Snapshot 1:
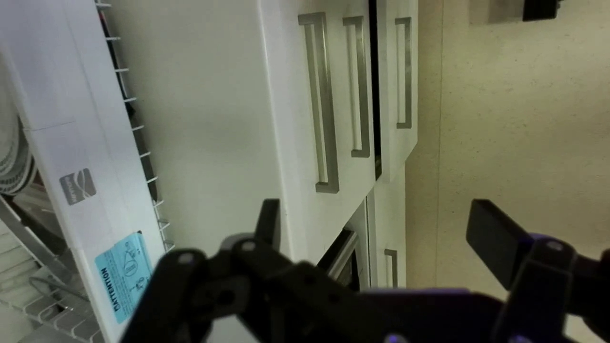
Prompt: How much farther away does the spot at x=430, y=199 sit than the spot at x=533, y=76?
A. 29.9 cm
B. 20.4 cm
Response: A. 29.9 cm

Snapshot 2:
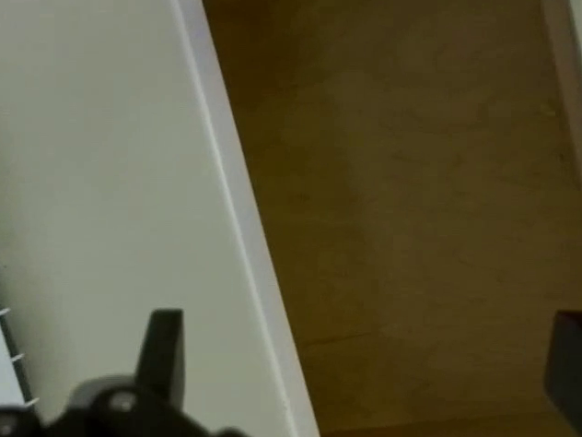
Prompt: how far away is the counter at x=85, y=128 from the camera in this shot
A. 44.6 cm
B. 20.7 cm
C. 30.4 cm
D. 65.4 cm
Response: A. 44.6 cm

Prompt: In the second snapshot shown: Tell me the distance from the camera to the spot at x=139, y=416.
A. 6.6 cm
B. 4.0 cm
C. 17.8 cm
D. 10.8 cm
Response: D. 10.8 cm

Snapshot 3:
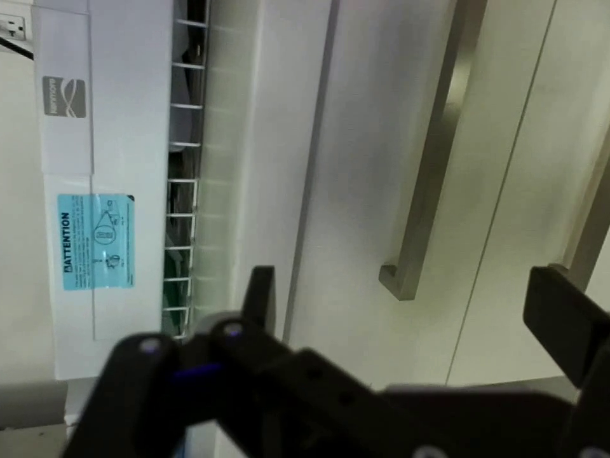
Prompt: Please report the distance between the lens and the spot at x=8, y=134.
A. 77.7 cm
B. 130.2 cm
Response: A. 77.7 cm

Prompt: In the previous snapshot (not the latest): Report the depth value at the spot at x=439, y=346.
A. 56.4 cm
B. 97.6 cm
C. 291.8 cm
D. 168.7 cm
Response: A. 56.4 cm

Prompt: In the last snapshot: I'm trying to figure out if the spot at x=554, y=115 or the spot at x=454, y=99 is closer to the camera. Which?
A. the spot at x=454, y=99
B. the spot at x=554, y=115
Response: A. the spot at x=454, y=99

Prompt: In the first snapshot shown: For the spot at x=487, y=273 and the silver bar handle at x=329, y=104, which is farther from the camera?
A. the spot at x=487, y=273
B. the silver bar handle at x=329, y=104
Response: A. the spot at x=487, y=273

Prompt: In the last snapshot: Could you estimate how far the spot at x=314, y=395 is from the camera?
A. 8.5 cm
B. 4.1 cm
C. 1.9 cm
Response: A. 8.5 cm

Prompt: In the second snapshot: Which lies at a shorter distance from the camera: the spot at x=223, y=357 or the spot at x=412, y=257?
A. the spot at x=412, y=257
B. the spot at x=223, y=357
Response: B. the spot at x=223, y=357

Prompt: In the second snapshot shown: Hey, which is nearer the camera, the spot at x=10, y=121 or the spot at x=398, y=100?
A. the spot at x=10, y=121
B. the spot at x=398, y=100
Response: A. the spot at x=10, y=121

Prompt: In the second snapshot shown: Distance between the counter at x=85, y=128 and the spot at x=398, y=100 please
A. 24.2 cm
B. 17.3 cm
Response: A. 24.2 cm

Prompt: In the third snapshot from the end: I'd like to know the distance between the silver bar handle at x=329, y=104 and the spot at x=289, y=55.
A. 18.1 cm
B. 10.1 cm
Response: B. 10.1 cm

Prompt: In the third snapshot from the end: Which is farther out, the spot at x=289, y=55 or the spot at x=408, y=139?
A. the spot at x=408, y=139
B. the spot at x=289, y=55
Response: A. the spot at x=408, y=139

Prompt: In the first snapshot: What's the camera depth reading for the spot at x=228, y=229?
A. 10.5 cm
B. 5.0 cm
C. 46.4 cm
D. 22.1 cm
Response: C. 46.4 cm

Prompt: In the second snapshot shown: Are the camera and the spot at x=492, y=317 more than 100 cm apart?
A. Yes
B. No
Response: B. No

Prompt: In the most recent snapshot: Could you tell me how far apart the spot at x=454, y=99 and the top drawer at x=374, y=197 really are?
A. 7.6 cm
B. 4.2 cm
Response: A. 7.6 cm

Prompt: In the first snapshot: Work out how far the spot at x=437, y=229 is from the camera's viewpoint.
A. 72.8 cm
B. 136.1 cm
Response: B. 136.1 cm

